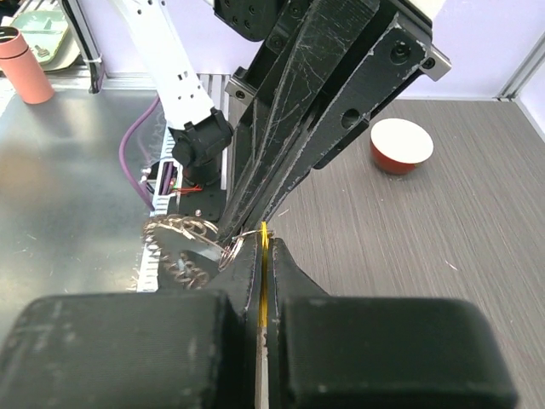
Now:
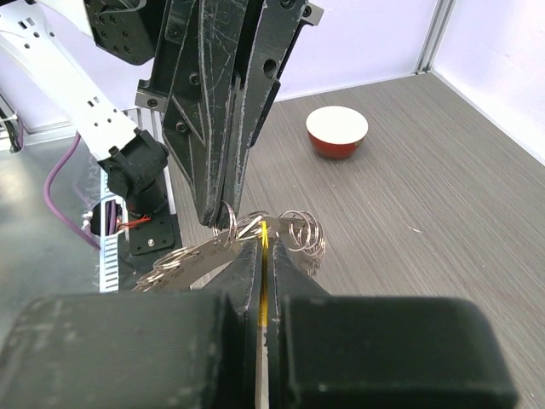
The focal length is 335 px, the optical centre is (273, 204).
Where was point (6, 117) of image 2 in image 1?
[92, 58]
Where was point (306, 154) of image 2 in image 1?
[363, 161]
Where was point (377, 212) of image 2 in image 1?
[418, 238]
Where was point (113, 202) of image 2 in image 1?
[171, 163]
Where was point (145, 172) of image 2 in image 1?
[210, 151]
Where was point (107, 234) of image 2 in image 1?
[160, 194]
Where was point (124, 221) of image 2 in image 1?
[178, 186]
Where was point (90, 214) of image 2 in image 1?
[149, 170]
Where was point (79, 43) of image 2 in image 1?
[172, 3]
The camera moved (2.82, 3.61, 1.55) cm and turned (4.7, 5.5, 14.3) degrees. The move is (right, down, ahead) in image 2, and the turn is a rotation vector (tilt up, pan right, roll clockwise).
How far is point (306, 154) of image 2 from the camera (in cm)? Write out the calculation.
Match in image 1: (363, 161)
Lens distortion: small
With the camera's turn undone = (363, 161) rotated by (-4.7, -5.5, -14.3) degrees = (319, 173)
Parallax in y = 173 - 154 = 19 px
Pixels from centre = 173 - 204 = -31 px
Depth = (focal length * move down - pixels from centre * move ahead) / parallax = (335 * 3.61 - (-31) * 1.55) / 19 = (1209.35 - (-48.05)) / 19 = 1257.4 / 19 = 66.2 cm
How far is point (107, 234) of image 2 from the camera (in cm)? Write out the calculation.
Match in image 1: (160, 194)
Lens distortion: small
With the camera's turn undone = (160, 194) rotated by (-4.7, -5.5, -14.3) degrees = (127, 255)
Parallax in y = 255 - 234 = 21 px
Pixels from centre = 255 - 204 = 51 px
Depth = (focal length * move down - pixels from centre * move ahead) / parallax = (335 * 3.61 - 51 * 1.55) / 21 = (1209.35 - 79.05) / 21 = 1130.3 / 21 = 53.8 cm
